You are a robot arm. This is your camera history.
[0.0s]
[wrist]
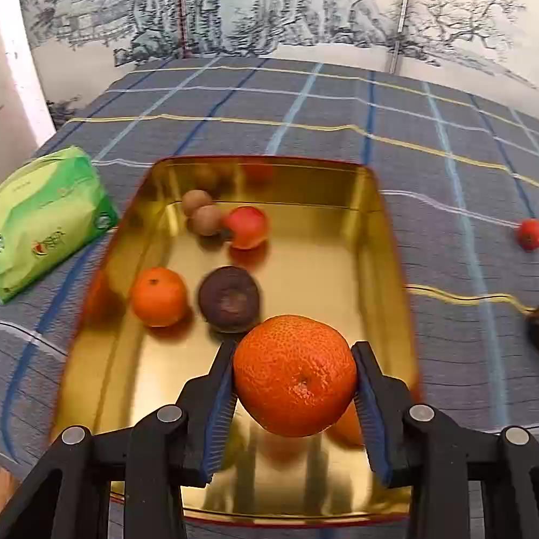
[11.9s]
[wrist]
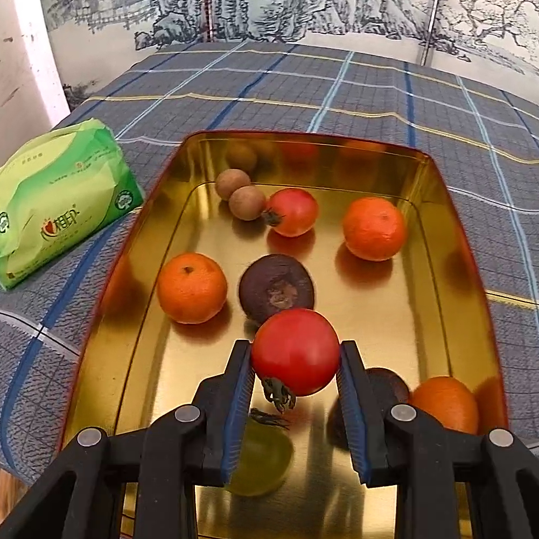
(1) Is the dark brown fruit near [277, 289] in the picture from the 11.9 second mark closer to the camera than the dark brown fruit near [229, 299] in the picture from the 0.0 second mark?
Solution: Yes
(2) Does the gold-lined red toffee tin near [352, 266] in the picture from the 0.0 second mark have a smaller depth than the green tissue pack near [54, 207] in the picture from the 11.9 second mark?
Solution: No
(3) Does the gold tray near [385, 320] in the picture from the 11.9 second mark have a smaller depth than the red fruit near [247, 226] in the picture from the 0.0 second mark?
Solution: Yes
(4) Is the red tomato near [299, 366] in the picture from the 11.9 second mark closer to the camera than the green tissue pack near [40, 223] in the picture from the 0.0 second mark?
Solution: Yes
